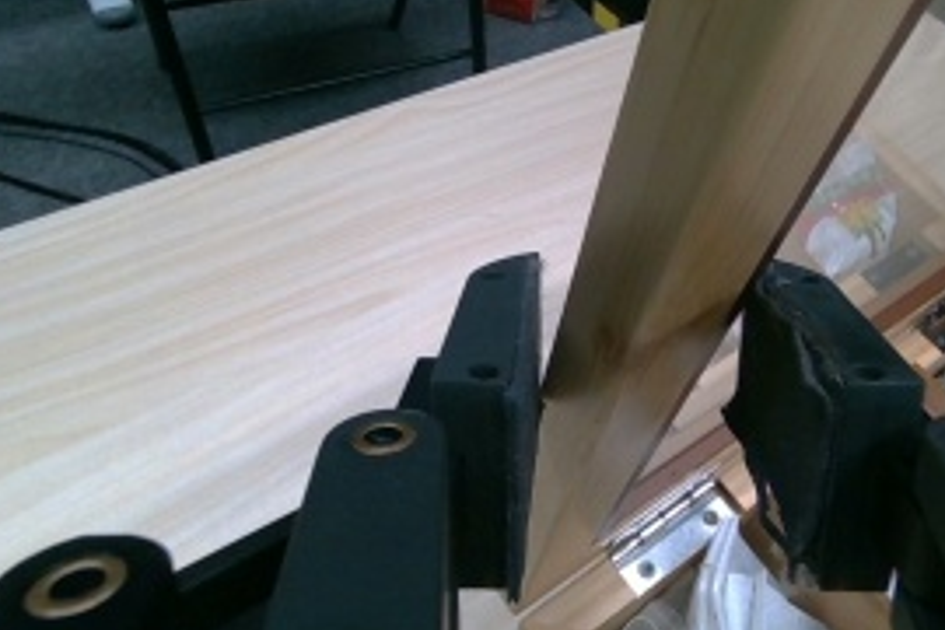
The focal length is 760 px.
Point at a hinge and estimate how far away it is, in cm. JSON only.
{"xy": [677, 526], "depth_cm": 20.2}
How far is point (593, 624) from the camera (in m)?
0.18
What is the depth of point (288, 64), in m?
1.40
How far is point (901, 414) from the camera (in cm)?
7.5
